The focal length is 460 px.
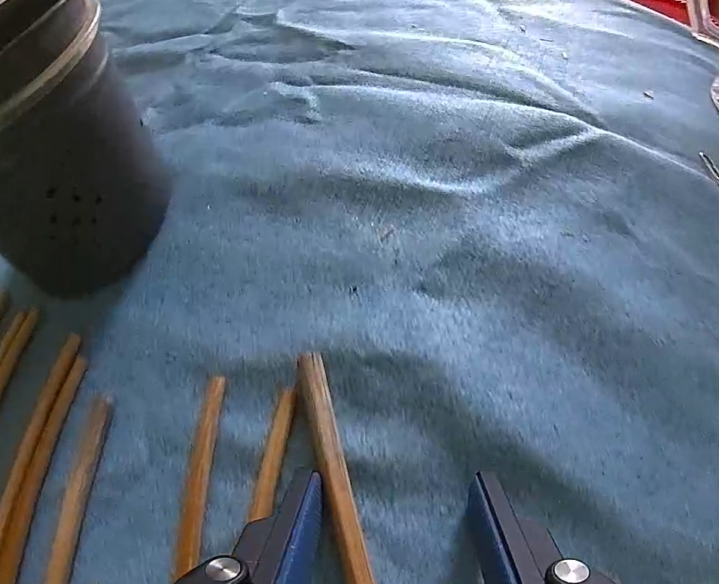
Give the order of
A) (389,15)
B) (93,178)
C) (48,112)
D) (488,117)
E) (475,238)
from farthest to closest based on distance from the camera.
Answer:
(389,15)
(488,117)
(475,238)
(93,178)
(48,112)

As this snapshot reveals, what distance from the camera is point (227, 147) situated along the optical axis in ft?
0.62

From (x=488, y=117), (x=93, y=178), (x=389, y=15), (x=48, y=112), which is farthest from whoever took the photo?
(x=389, y=15)

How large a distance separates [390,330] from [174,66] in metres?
0.21

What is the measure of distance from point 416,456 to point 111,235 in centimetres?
12.7

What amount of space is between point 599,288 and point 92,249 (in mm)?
178

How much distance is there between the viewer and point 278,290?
15.3 centimetres

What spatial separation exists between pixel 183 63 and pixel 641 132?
0.25 metres

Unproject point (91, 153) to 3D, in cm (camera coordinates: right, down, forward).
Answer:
(-8.3, -4.6, 12.3)

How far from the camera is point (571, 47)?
0.22 meters

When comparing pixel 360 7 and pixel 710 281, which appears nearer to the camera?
pixel 710 281

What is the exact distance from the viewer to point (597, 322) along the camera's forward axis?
0.455ft

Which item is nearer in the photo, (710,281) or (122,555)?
(122,555)

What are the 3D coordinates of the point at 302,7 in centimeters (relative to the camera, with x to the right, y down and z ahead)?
(-3.9, -18.3, 25.4)

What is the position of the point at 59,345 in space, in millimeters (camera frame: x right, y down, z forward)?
(-116, 16, 150)

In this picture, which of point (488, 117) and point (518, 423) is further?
point (488, 117)

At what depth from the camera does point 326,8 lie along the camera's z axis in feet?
0.82

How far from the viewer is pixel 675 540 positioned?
0.10 m

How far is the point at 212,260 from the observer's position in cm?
16.1

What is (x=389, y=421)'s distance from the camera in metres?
0.13

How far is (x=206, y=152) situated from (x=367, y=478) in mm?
150

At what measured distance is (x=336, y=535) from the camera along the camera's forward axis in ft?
0.37

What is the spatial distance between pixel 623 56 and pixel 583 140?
10.8 centimetres
